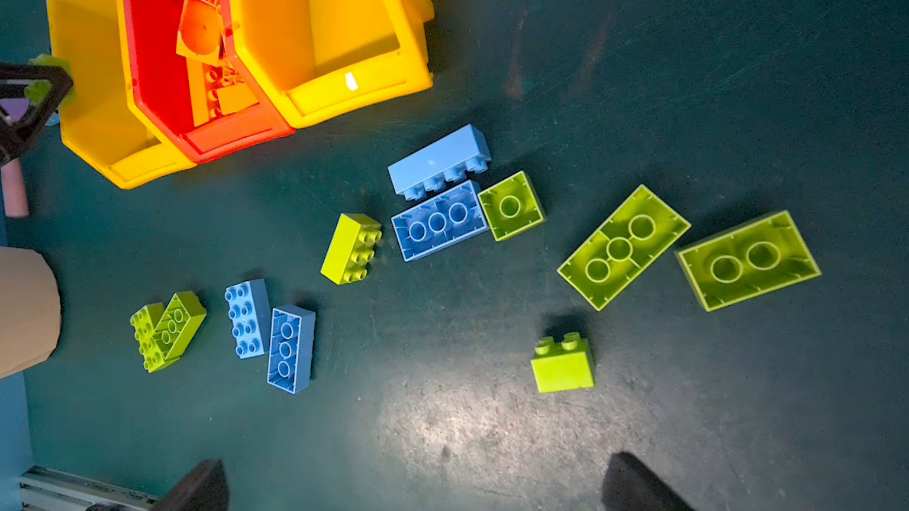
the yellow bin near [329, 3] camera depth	327 mm
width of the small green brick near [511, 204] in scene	33 mm
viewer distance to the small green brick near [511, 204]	258 mm
